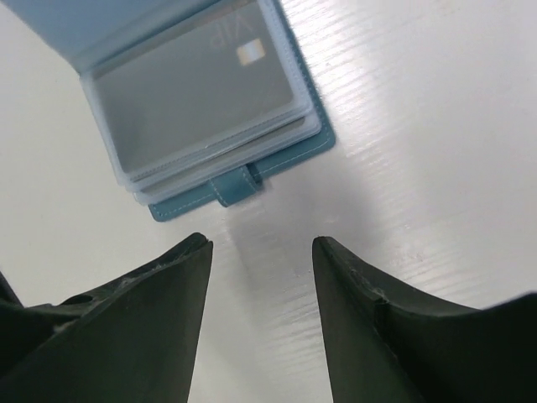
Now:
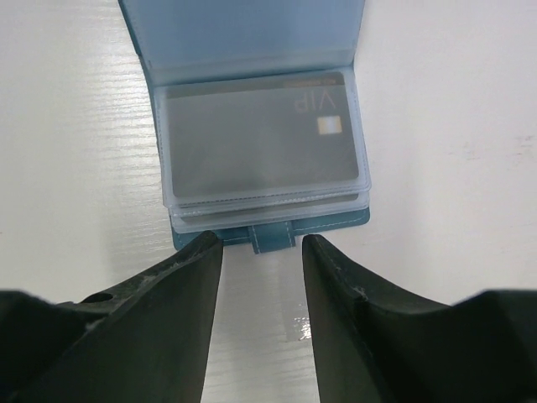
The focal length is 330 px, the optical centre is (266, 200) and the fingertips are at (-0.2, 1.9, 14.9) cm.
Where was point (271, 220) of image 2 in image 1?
[226, 169]
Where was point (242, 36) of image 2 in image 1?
out of view
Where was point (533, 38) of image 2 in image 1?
out of view
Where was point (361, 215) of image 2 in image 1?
[324, 139]
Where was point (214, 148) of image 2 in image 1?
[146, 113]
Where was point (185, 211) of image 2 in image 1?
[141, 184]
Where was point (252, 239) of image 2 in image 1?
[215, 195]
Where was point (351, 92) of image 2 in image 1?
[266, 6]
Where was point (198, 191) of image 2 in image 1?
[145, 160]
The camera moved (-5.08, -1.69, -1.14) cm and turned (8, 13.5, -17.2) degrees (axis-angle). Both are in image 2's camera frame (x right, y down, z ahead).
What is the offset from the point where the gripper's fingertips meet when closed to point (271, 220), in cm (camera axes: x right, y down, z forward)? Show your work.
In image 1: (226, 169)
Lens distortion: small
Corrected for the turn = (226, 169) rotated by (-8, -13.5, 17.2) degrees = (150, 191)
Parallax in x = 150 − 271 = -121 px
Pixels from centre = 150 − 266 = -116 px
Depth = (focal length × move right − pixels from centre × move ahead) / parallax = (330 × (-5.08) − (-116) × (-1.14)) / (-121) = (-1676.4 − 132.24) / (-121) = -1808.64 / (-121) = 14.9 cm
Right of the camera = (x − centre x) × depth / focal length = (271 − 266) × 14.9 / 330 = 0.2 cm
Down from the camera = (y − centre y) × depth / focal length = (220 − 200) × 14.9 / 330 = 0.9 cm
Offset = (right, down, depth) − fingertips = (0.2, 0.9, 14.9) − (-0.2, 1.9, 14.9) = (0.4, -1.0, 0.0) cm
Is that point where the fingertips would close? maybe
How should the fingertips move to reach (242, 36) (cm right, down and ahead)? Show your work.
In image 1: out of view, so can't triangulate
Estimated depth ≈ 14.4 cm
Right of the camera = (x − centre x) × depth / focal length = (242 − 266) × 14.4 / 330 = -1.0 cm
Down from the camera = (y − centre y) × depth / focal length = (36 − 200) × 14.4 / 330 = -7.2 cm
Offset = (right, down, depth) − fingertips = (-1.0, -7.2, 14.4) − (-0.2, 1.9, 14.9) = (-0.8, -9.1, -0.5) cm
Is that point where the fingertips would close? no
